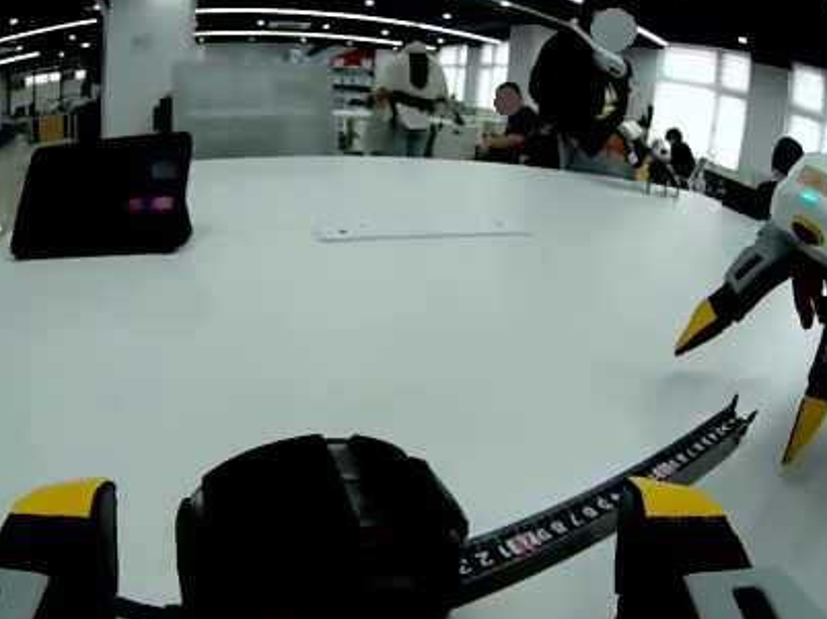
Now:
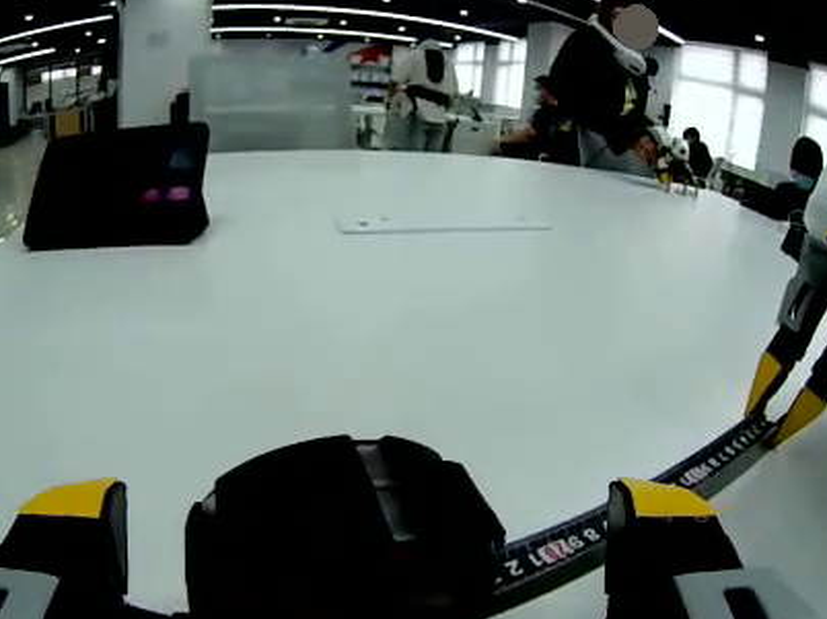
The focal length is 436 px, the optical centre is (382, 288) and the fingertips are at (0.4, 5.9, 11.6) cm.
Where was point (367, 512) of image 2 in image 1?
[338, 504]
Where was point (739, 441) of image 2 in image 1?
[708, 437]
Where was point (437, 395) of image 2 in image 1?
[412, 398]
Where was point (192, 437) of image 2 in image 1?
[177, 438]
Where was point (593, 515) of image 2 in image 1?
[561, 508]
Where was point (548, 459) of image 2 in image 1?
[519, 458]
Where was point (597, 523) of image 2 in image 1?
[565, 516]
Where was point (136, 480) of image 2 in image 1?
[124, 480]
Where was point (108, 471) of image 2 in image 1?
[96, 473]
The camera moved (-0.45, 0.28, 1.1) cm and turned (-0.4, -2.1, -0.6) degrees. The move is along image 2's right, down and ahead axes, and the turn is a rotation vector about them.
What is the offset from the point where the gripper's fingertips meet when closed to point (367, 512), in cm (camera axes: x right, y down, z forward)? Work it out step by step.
In image 1: (338, 504)
Lens distortion: too large to triangulate
Depth ≈ 7.8 cm
Right of the camera ≈ -0.3 cm
Down from the camera ≈ 4.5 cm
Offset = (right, down, depth) − fingertips = (-0.3, 4.5, 7.8) − (0.4, 5.9, 11.6) = (-0.7, -1.4, -3.8) cm
Between the fingers? maybe
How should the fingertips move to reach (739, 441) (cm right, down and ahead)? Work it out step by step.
In image 1: (708, 437)
Lens distortion: too large to triangulate
Depth ≈ 18.6 cm
Right of the camera ≈ 21.8 cm
Down from the camera ≈ 9.3 cm
Offset = (right, down, depth) − fingertips = (21.8, 9.3, 18.6) − (0.4, 5.9, 11.6) = (21.4, 3.4, 7.0) cm
Between the fingers? no
